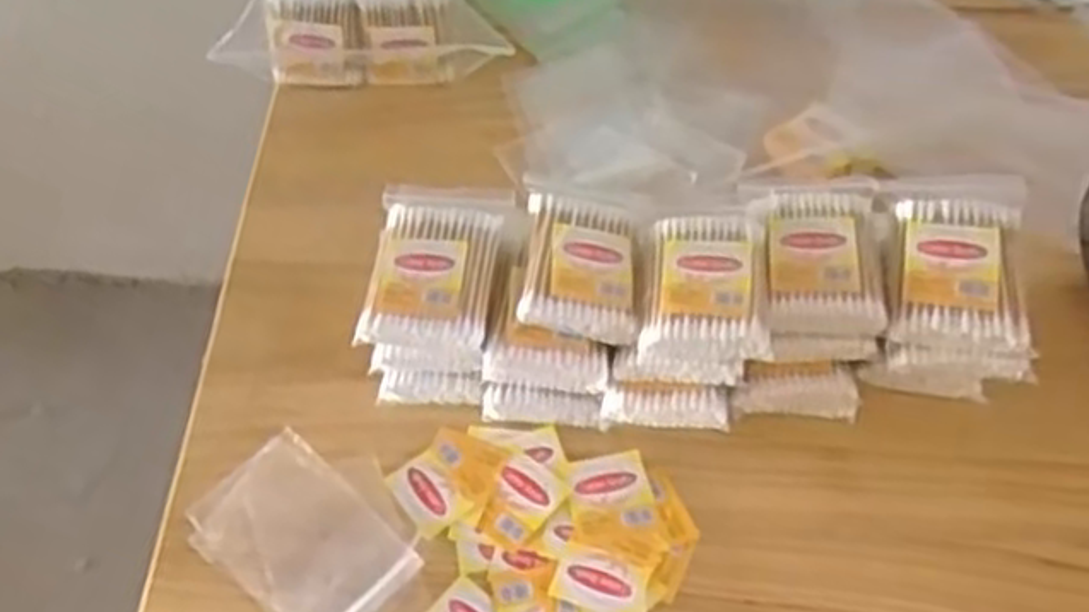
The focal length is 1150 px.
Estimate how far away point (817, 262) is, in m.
0.531
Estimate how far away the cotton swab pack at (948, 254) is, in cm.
53.1
